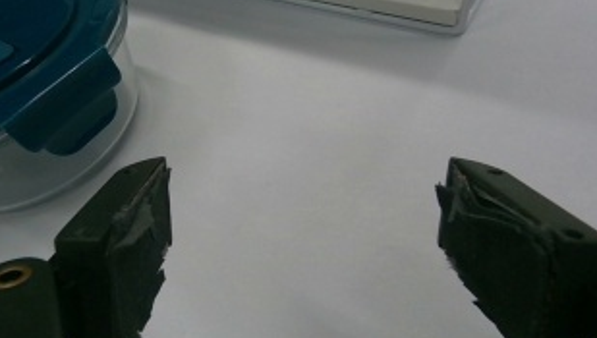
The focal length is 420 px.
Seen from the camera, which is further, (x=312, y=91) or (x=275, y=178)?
(x=312, y=91)

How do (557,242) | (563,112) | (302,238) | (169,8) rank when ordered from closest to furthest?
(557,242), (302,238), (563,112), (169,8)

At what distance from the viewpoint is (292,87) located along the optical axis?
0.775 ft

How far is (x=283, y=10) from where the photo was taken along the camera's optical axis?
0.283 meters

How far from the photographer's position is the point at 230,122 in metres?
0.225

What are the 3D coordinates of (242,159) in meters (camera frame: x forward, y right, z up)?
(0.209, -0.028, 0.005)

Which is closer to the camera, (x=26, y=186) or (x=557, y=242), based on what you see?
(x=557, y=242)

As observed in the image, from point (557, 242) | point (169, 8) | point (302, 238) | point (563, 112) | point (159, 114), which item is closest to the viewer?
point (557, 242)

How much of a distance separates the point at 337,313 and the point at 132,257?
0.103 m

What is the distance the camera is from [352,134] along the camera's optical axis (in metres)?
0.211

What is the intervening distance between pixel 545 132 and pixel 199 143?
0.547ft

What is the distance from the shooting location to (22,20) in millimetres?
182

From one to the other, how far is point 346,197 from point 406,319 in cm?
5.7

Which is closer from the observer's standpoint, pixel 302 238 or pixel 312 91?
pixel 302 238

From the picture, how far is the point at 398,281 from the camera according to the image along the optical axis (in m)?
0.165

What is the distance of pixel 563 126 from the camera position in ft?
0.660

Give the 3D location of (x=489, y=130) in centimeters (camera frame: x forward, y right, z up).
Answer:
(20.4, 9.0, 1.8)

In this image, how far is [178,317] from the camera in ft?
0.538

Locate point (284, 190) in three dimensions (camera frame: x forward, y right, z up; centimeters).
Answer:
(19.6, -0.7, -1.0)

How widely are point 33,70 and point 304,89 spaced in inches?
5.19

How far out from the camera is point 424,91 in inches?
8.79

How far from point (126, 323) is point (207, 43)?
0.749ft
